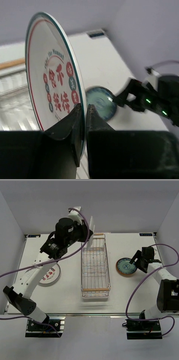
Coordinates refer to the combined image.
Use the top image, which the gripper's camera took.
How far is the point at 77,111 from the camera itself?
0.117 meters

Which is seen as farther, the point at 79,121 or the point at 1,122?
the point at 1,122

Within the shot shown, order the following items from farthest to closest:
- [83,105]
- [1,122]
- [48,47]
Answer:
[1,122]
[48,47]
[83,105]

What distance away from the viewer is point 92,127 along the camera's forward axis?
8.4 cm

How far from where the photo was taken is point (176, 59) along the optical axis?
0.626 meters

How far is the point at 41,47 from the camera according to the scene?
0.201m

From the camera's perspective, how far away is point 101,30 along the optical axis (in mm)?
822

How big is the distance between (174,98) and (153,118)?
360 mm

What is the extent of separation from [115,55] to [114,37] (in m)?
0.139

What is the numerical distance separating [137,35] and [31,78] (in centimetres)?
64.0

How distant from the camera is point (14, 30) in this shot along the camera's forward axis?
21.03 inches

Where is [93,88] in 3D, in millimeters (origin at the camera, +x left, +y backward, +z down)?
(-17, -613, -4)

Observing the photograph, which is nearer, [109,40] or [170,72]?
[170,72]

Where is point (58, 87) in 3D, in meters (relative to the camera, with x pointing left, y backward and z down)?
(0.041, -0.195, -0.003)

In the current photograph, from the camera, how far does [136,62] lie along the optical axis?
78.3 cm

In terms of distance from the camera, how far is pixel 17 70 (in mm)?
392

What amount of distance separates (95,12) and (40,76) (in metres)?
0.576
